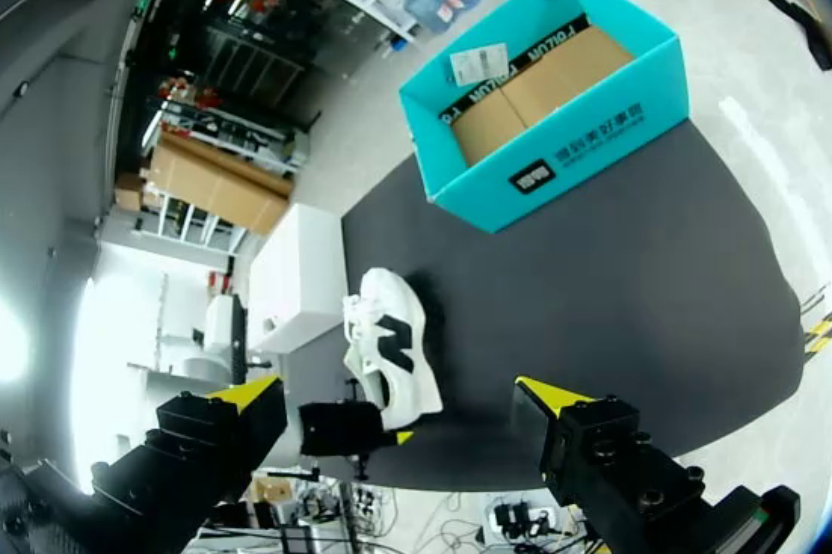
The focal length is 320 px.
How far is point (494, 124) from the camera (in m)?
0.540
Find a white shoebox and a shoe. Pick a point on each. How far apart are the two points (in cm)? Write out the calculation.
White shoebox: at (296, 283), depth ~ 70.8 cm
Shoe: at (387, 363), depth ~ 46.4 cm
Difference across the image ~ 24.4 cm
Depth difference = 70.8 - 46.4 = 24.4 cm
Distance = sqrt(difference across the image**2 + depth difference**2) = sqrt(24.4**2 + 24.4**2) = 34.5 cm
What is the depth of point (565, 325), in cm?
39.5
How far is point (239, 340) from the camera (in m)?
1.672
